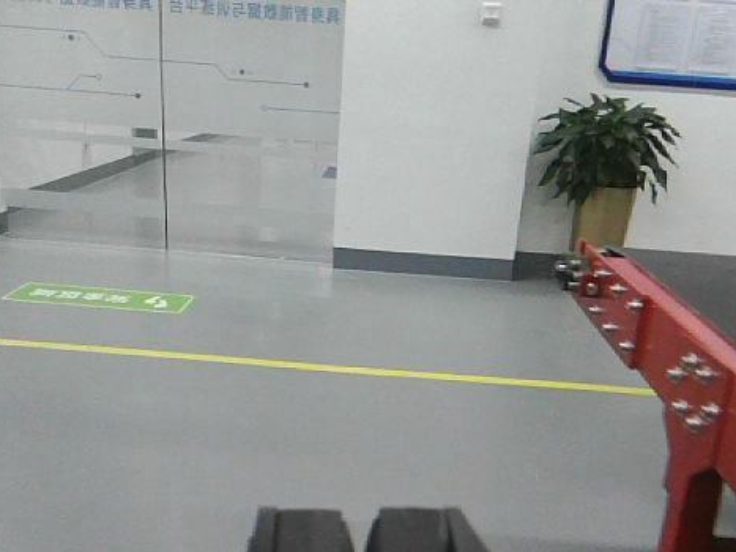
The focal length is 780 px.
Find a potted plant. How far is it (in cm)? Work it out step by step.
Position in the image: (609, 142)
Edge pixels: (552, 159), (665, 187)
Apparent span = √((665 - 552)² + (187 - 159)²) = 116 px
Real span ≈ 57.2 cm
Distance = focal length · real span / apparent span = 780 · 57.2 / 116 = 384.6 cm
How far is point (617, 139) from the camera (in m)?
3.71
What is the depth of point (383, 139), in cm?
388.6
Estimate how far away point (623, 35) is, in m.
3.87
